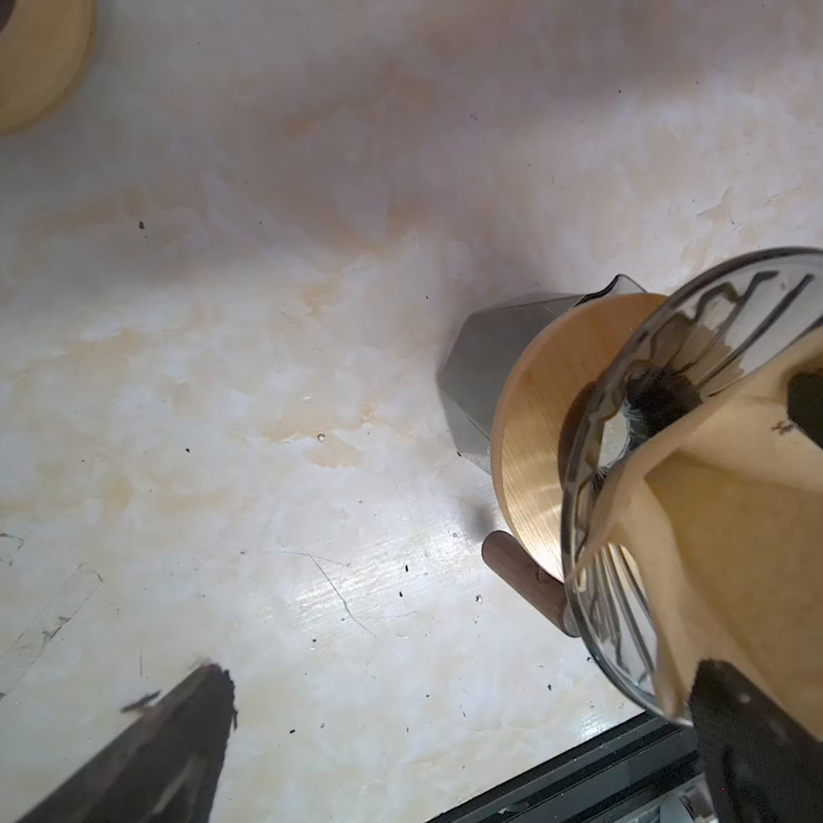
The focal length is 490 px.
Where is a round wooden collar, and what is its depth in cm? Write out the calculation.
Position in the image: (570, 352)
Edges: (513, 532), (600, 299)
Apparent size = √((600 − 513)² + (532 − 299)²) = 249 px
Actual size ≈ 7.7 cm
Depth = focal length × actual size / apparent size = 490 × 7.7 / 249 = 15.2 cm
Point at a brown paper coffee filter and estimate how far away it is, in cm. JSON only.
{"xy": [794, 583], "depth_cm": 13.2}
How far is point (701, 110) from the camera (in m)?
0.275
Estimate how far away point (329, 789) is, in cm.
27.6
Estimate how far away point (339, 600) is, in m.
0.262
